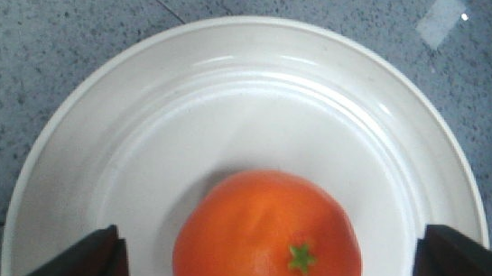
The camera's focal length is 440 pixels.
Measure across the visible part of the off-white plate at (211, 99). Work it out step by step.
True span ≈ 19.8 cm
Opposite edges: (11, 202), (480, 202)
Apparent span = 480 - 11 = 469 px
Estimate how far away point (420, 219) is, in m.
0.221
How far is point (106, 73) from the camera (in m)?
0.173
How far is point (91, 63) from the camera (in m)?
0.200
